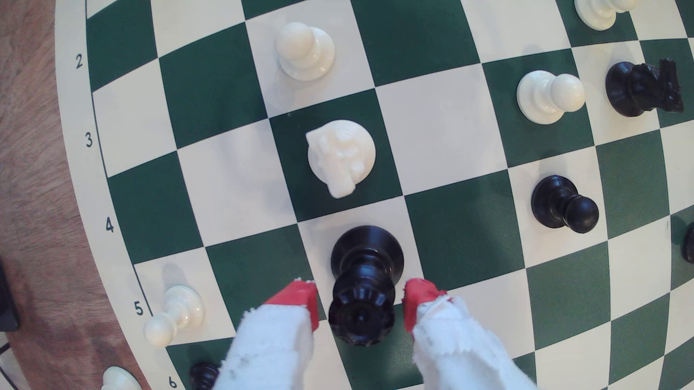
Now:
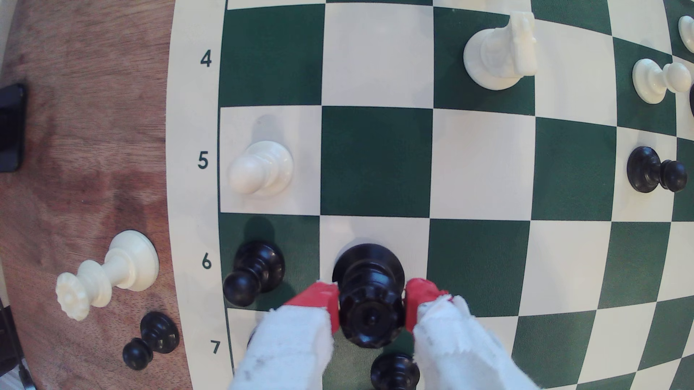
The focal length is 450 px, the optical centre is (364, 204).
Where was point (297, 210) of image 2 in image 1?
[219, 334]
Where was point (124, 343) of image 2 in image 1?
out of view
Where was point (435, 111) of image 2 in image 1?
[300, 223]
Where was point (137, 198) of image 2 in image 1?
[107, 342]
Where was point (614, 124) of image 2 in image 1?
[504, 166]
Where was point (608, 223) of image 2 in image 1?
[524, 270]
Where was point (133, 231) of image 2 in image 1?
[115, 366]
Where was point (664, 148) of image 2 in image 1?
[579, 168]
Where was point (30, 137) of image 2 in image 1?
[18, 301]
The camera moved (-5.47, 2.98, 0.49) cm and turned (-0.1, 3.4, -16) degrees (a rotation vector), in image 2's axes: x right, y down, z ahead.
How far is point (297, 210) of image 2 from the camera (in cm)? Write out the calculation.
In image 1: (219, 334)
Lens distortion: too large to triangulate
Estimated depth ≈ 15.0 cm
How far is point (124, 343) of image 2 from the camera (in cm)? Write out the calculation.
In image 1: out of view, so can't triangulate
Estimated depth ≈ 16.3 cm
